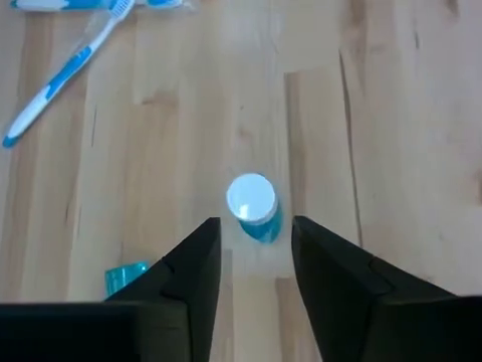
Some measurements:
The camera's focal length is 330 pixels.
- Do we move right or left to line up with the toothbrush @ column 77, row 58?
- Left.
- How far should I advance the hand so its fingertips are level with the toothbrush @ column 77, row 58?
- 0.215m.
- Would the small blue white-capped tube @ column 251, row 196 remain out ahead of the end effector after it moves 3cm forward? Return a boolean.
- True
